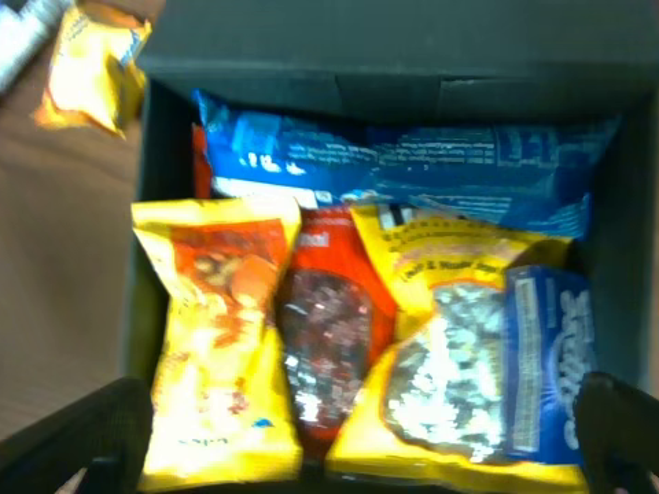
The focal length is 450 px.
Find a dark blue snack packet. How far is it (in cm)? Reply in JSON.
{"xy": [499, 173], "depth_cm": 17.5}
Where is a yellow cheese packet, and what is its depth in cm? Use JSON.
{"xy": [94, 93], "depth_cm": 23.6}
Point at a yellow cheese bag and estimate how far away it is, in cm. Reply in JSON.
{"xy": [216, 242], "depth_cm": 17.6}
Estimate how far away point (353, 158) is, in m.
0.18
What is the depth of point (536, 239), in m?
0.20
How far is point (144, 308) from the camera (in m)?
0.18
